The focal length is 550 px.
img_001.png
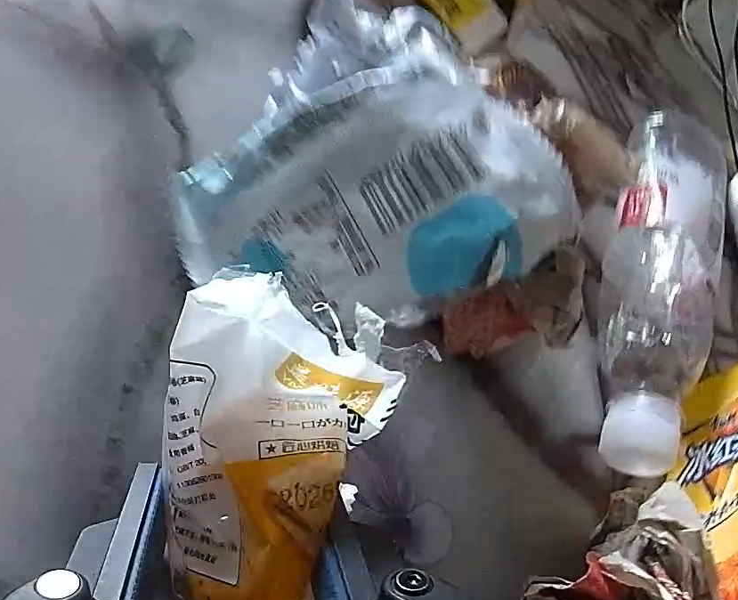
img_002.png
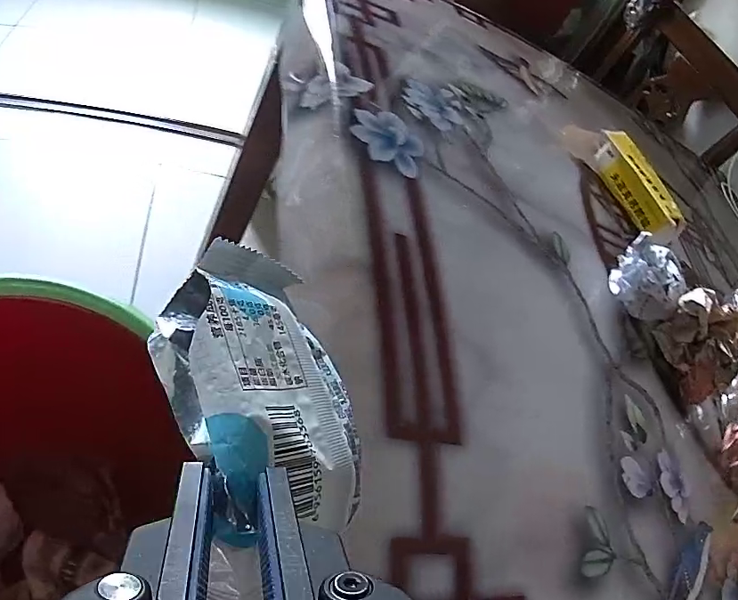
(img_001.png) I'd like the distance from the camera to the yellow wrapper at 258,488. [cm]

9.3 centimetres

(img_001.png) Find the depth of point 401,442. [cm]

16.2 centimetres

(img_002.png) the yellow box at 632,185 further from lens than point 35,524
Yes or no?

yes

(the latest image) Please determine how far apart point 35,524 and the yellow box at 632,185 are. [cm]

62.7 centimetres

